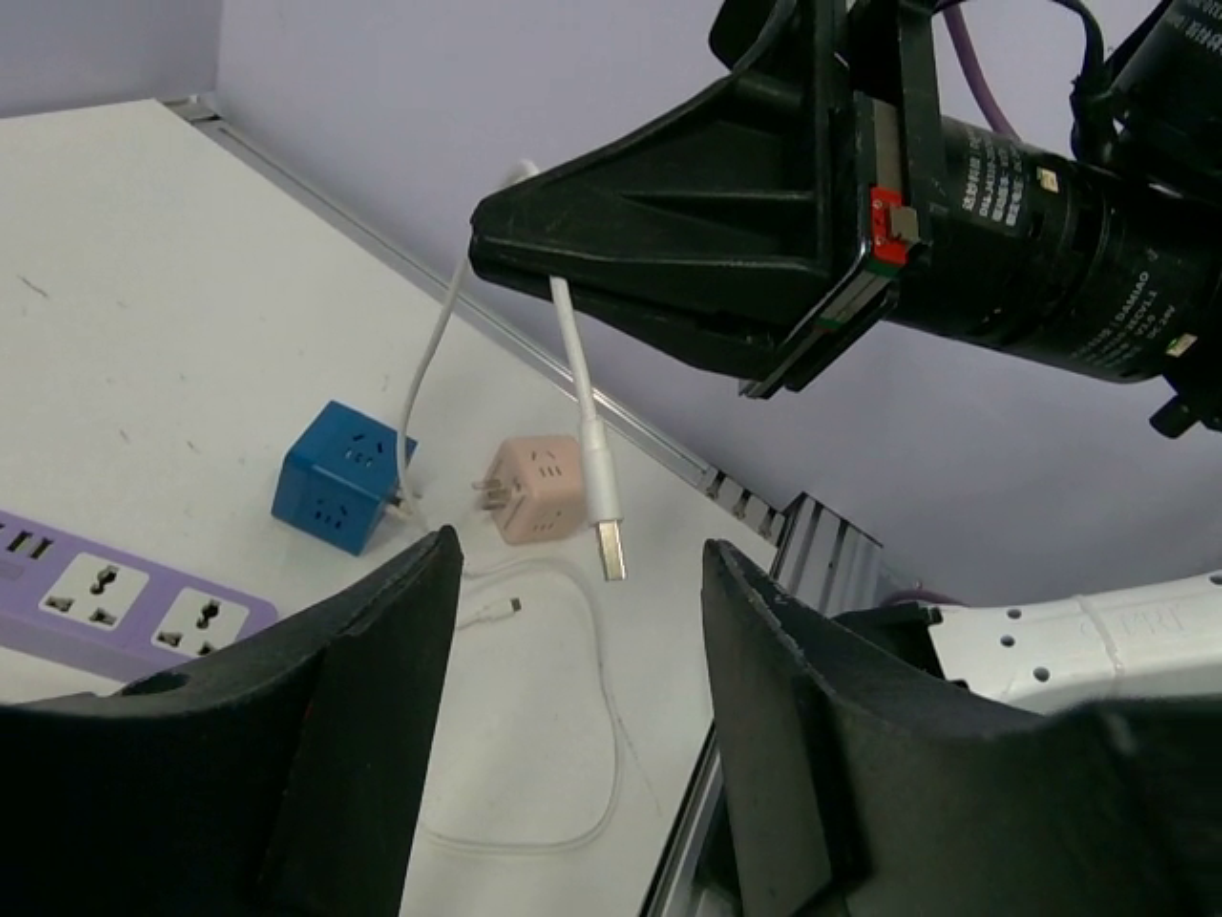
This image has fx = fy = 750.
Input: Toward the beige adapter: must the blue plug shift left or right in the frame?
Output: Right.
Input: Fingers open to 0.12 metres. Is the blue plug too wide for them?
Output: No.
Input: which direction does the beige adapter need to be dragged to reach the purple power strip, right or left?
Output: Left.
